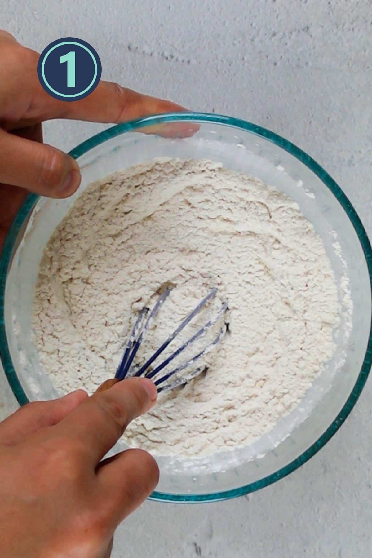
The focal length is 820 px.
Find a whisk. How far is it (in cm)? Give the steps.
Pixel: (180, 369)
Opposite edges: (116, 380), (226, 306)
Apparent size = √((226 − 116)² + (380 − 306)²) = 133 px
Actual size ≈ 7.0 cm
Depth = focal length × actual size / apparent size = 820 × 7.0 / 133 = 43.2 cm
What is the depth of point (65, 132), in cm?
46.1
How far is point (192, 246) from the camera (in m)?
0.43
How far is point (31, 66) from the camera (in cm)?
40.6
